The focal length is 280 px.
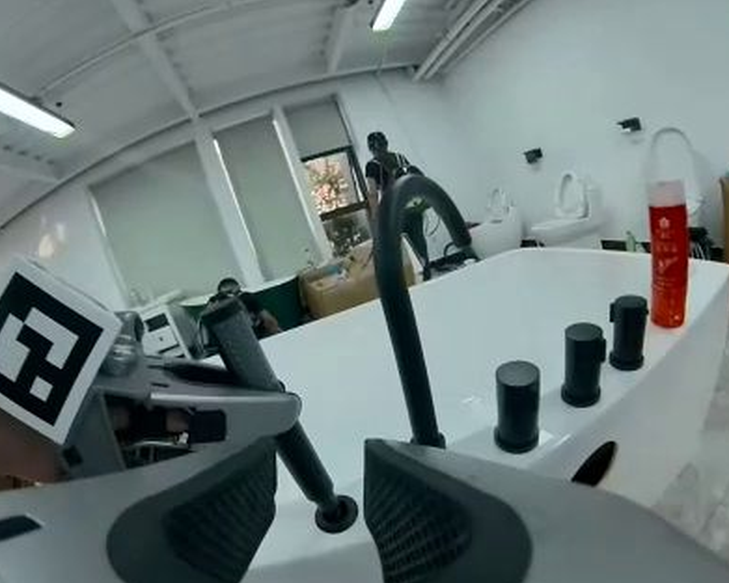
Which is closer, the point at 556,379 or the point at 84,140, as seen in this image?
the point at 556,379

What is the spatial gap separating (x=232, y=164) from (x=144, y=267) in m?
2.018

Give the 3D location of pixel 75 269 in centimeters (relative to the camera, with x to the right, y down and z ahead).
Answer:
(-426.9, -36.1, 289.3)

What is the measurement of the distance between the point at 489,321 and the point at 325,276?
204.3 cm

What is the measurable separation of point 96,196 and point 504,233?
5966 mm

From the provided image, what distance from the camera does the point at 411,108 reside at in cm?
410.3

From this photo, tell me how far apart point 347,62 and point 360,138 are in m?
1.164

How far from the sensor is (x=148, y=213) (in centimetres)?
327.8

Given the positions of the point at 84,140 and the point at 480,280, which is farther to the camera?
the point at 84,140

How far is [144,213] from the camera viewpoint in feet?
10.697

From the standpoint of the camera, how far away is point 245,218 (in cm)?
377.1

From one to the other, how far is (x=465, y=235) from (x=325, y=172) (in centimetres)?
410.5

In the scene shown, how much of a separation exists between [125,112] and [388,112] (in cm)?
376.0

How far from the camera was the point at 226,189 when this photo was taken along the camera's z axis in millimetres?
3554

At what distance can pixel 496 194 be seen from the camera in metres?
3.827

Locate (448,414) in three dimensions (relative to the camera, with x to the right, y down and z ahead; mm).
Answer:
(349, 490, 1098)

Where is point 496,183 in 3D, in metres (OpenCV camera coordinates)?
(2.079, -1.643, 4.179)

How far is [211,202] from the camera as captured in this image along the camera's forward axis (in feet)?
11.643

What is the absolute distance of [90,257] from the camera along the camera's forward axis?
296.4 centimetres

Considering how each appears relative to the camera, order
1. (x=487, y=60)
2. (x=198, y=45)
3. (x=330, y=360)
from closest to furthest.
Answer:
1. (x=330, y=360)
2. (x=198, y=45)
3. (x=487, y=60)

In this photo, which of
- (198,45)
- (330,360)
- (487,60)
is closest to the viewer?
(330,360)

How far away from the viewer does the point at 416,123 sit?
4153 mm

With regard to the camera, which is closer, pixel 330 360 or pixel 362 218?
pixel 330 360
